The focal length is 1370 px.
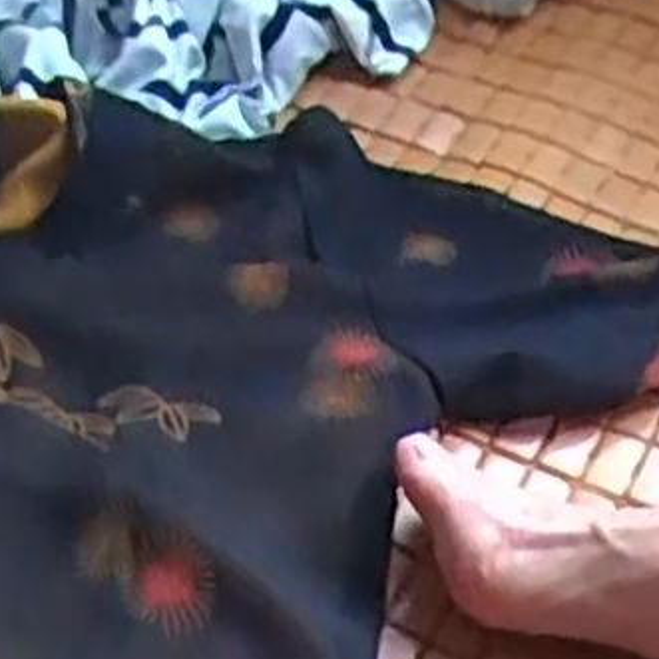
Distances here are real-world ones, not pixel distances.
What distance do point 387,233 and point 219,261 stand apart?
9.0cm

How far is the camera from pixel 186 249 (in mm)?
647

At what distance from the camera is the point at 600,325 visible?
2.052 feet

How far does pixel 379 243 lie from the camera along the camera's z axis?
67.7 cm

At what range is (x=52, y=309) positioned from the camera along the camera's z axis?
2.039 feet

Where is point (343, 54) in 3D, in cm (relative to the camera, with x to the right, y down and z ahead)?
(0.7, -15.2, 78.1)

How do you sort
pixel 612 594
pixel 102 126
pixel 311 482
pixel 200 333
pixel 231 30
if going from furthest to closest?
pixel 231 30
pixel 102 126
pixel 200 333
pixel 311 482
pixel 612 594

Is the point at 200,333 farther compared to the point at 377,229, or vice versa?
the point at 377,229

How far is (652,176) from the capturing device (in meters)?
0.741

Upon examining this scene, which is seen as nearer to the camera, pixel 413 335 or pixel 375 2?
pixel 413 335

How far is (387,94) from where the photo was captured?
2.517 feet

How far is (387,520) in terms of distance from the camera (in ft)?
1.758

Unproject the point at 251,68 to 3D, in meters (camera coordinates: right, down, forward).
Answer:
(-0.042, -0.138, 0.744)

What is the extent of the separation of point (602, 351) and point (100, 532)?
0.237 m

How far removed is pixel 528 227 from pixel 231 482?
0.234m

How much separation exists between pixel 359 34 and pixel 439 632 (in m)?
0.384

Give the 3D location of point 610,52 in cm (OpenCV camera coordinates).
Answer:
(16.0, -15.8, 81.1)

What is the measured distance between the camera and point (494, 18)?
83.0 centimetres

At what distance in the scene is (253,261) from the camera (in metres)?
0.646

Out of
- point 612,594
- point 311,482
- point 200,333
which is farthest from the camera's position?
point 200,333

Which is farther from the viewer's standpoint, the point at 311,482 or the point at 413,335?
the point at 413,335

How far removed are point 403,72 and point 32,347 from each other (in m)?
0.293

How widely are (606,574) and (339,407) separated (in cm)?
13.3
